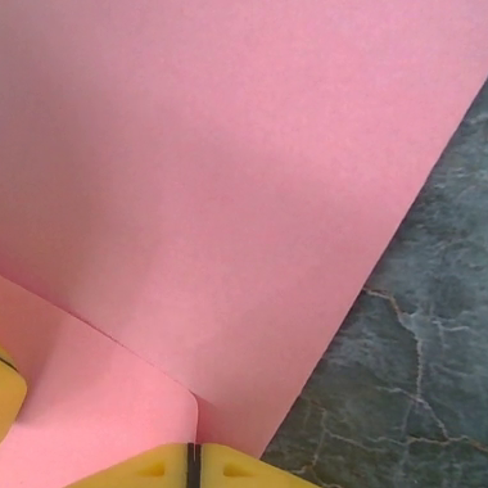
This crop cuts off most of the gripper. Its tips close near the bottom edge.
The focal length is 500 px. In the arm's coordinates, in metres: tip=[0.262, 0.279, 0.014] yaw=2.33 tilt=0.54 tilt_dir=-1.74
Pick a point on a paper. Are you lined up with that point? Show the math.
Paper: at (189, 159)
Going straight down, the gripper lands at: (202, 467)
Offset right in the image ≈ -0.002 m
Offset up in the image ≈ 0.058 m
Image right, in the arm's axes = (cos(yaw), sin(yaw)) = (cos(2.33), sin(2.33)) = (-0.688, 0.725)
Image up, in the arm's axes = (-sin(yaw), cos(yaw)) = (-0.725, -0.688)
Move = offset right × image right + offset up × image up = -0.002 × (-0.688, 0.725) + 0.058 × (-0.725, -0.688) = (-0.041, -0.041) m
Target = tip + move = (0.262, 0.279) + (-0.041, -0.041) = (0.221, 0.238) m
Length of the move = √((-0.041)² + (-0.041)²) = 0.058 m
Lined up (within 0.02 m)? 0.058 ≥ 0.02, so no
